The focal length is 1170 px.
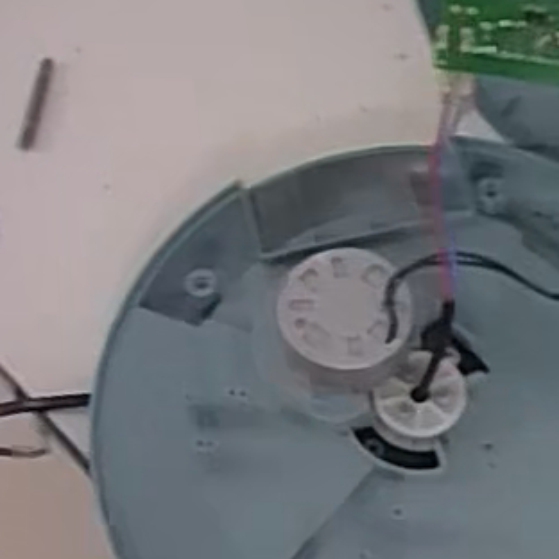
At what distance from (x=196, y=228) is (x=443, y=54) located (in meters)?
0.144

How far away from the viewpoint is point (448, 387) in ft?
1.409

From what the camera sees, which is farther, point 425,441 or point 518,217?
point 518,217

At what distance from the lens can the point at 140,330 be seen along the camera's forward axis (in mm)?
457

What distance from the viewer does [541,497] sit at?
423 mm

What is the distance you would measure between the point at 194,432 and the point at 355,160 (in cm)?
14.3

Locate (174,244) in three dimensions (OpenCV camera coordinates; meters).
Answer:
(-0.043, -0.014, 0.485)

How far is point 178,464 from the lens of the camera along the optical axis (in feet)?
1.395

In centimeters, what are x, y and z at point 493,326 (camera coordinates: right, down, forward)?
(8.3, 1.8, 45.0)

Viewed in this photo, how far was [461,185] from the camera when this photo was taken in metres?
0.484

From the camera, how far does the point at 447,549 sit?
41.4 cm

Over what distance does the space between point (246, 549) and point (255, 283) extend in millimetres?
114

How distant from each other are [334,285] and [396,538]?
0.094m

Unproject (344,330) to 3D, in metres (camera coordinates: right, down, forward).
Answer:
(0.023, 0.018, 0.417)

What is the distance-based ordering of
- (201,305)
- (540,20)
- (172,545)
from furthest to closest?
(201,305) > (172,545) > (540,20)

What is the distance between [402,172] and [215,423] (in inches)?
5.61

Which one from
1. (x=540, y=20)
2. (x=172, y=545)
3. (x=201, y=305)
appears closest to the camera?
(x=540, y=20)

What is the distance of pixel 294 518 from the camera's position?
1.367 ft

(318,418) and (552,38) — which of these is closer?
(552,38)

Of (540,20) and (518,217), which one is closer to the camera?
(540,20)

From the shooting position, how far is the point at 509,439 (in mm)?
432

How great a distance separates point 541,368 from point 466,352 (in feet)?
0.101

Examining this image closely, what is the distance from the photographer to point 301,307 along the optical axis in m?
0.422
